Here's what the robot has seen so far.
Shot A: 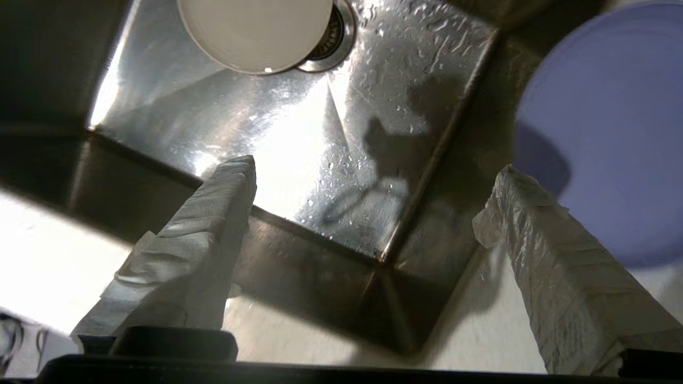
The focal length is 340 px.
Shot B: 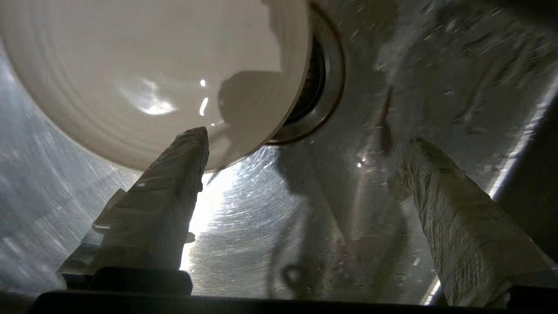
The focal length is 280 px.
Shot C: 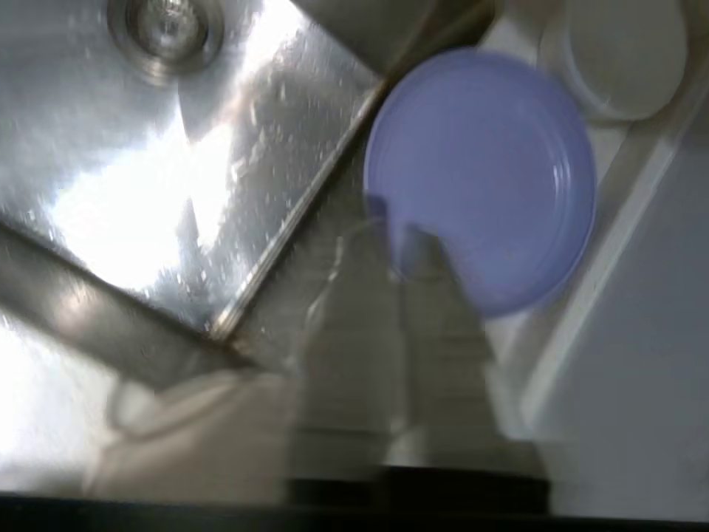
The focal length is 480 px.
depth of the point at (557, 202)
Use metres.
approx. 0.377 m
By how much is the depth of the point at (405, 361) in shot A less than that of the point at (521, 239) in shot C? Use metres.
0.069 m
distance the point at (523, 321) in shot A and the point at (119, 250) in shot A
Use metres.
approx. 0.357 m
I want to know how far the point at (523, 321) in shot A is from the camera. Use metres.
approx. 0.299 m
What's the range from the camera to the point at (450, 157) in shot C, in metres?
approx. 0.365 m
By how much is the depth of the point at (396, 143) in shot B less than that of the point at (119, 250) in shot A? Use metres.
0.047 m
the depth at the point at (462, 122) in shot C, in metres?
approx. 0.364 m
